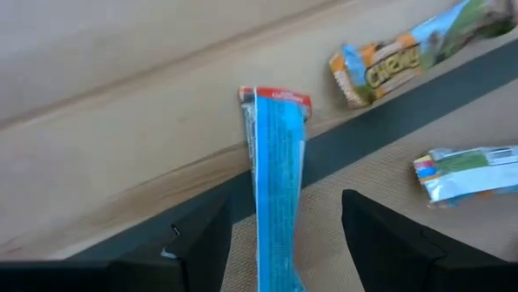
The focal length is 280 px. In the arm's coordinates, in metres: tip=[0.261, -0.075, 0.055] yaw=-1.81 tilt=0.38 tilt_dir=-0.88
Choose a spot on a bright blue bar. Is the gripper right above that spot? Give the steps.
Bright blue bar: pixel (279, 193)
Spot straight below the gripper: (268, 188)
Error right in the picture ≈ 0.006 m
Error up in the picture ≈ -0.003 m
Picture right, in the arm's axes = (cos(yaw), sin(yaw)) = (cos(-1.81), sin(-1.81)) = (-0.237, -0.972)
Picture up, in the arm's axes = (-sin(yaw), cos(yaw)) = (0.972, -0.237)
Move = error right × picture right + error up × picture up = 0.006 × (-0.237, -0.972) + (-0.003) × (0.972, -0.237) = (-0.004, -0.005) m
New position = tip + move = (0.261, -0.075) + (-0.004, -0.005) = (0.257, -0.080) m
Distance to move = √((-0.004)² + (-0.005)²) = 0.006 m
Lined up (within 0.02 m)? 0.006 < 0.02, so yes
